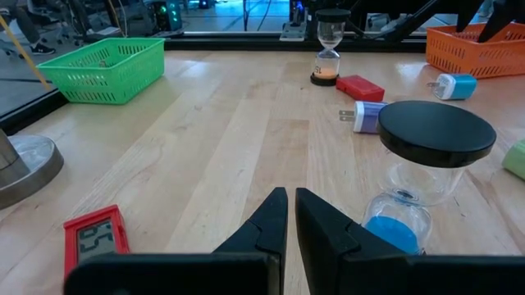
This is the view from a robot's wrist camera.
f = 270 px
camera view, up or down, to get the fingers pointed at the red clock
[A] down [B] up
A

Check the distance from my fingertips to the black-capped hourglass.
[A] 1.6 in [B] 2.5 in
B

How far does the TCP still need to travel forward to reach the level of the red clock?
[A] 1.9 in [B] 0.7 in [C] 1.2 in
A

